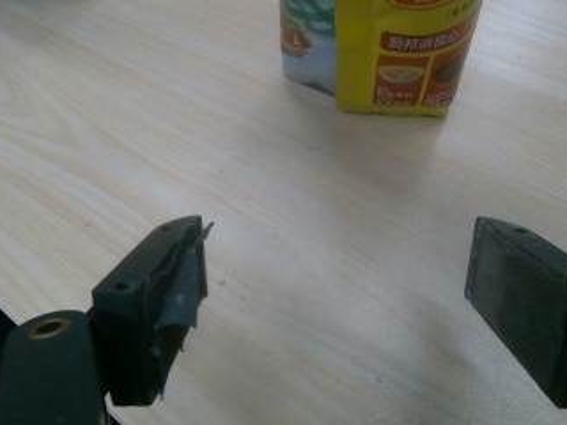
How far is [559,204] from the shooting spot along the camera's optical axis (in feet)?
0.429

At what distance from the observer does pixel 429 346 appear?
11.2 centimetres

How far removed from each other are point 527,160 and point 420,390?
95 millimetres

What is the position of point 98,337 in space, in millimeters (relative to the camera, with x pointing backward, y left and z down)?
(-64, 30, 20)

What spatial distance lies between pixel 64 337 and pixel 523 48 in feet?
0.676

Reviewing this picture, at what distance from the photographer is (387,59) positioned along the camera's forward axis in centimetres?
12.8

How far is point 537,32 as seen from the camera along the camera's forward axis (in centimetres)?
17.6

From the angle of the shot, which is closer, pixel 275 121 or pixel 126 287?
pixel 126 287

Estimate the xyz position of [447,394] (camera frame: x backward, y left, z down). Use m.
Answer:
(-0.106, -0.046, 0.051)

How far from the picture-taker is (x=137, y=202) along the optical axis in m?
0.153

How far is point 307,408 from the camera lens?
10.9 cm

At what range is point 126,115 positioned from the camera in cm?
17.8

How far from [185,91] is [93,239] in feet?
0.262

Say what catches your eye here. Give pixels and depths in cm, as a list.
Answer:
- yellow pouch [385, 54]: 12.6 cm

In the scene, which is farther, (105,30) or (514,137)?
(105,30)

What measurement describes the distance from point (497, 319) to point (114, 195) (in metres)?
0.139

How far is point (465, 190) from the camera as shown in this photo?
0.452 ft

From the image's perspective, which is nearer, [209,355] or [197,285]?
[197,285]
